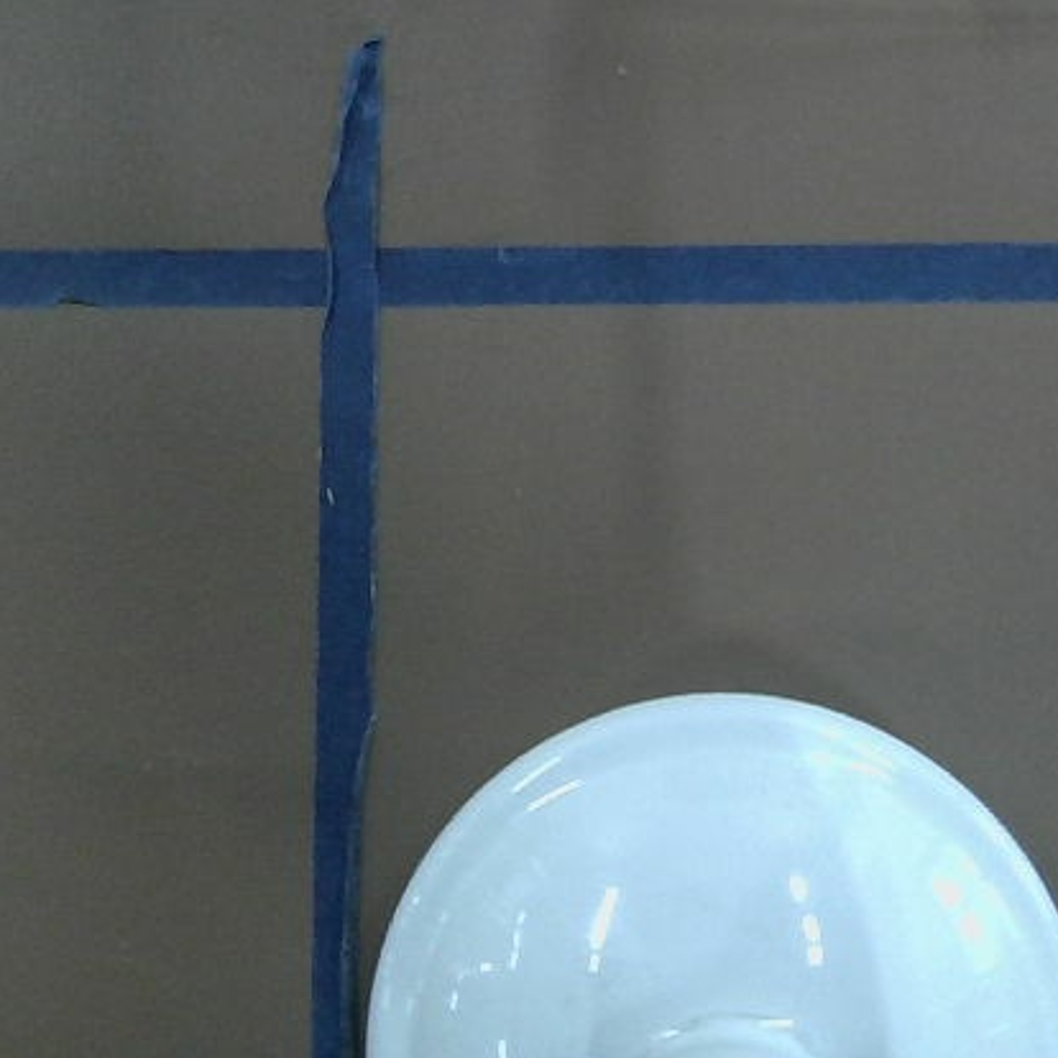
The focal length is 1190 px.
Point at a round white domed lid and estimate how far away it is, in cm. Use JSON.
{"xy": [729, 882], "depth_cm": 18.2}
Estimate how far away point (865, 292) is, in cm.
19.2
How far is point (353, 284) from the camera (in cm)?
19.6
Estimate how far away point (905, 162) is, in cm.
19.3
